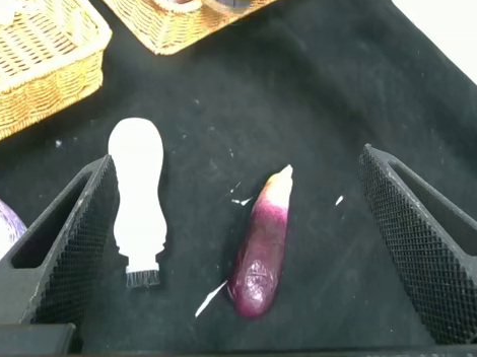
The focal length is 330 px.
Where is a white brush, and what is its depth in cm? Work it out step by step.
Position in the image: (134, 139)
Opposite edges: (134, 118), (141, 285)
Span in pixels = sqrt((141 - 134)**2 + (285 - 118)**2) = 167 px
Actual span ~ 14.8 cm
Depth = focal length * actual span / span in pixels = 330 * 14.8 / 167 = 29.2 cm
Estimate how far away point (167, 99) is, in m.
0.358
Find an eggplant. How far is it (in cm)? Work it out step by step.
Position in the image: (259, 265)
Opposite edges: (247, 234), (283, 246)
Span in pixels = sqrt((283 - 247)**2 + (246 - 234)**2) = 38 px
Actual span ~ 3.4 cm
Depth = focal length * actual span / span in pixels = 330 * 3.4 / 38 = 29.5 cm
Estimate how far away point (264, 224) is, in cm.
29.9
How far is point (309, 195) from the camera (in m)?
0.375
